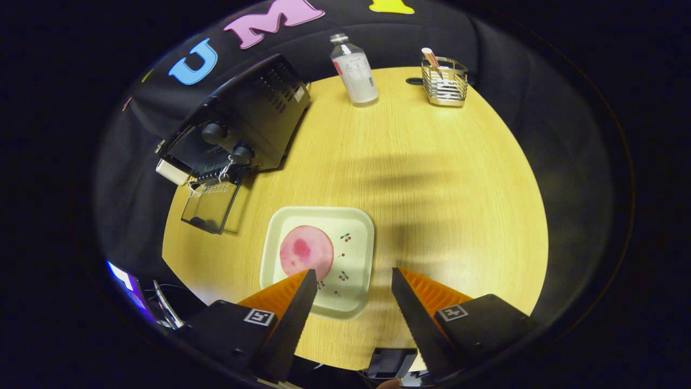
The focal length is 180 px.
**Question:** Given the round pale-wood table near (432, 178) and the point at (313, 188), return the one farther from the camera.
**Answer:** the point at (313, 188)

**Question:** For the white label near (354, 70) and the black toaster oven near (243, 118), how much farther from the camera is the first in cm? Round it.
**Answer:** 3 cm

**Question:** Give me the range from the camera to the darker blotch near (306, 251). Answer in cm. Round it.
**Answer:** 22 cm

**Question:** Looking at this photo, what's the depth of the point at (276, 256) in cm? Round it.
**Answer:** 23 cm

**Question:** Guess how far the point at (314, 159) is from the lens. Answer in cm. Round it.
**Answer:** 29 cm

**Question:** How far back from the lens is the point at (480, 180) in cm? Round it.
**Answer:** 18 cm

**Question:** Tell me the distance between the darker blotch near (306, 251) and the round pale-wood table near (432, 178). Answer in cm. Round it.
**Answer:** 19 cm

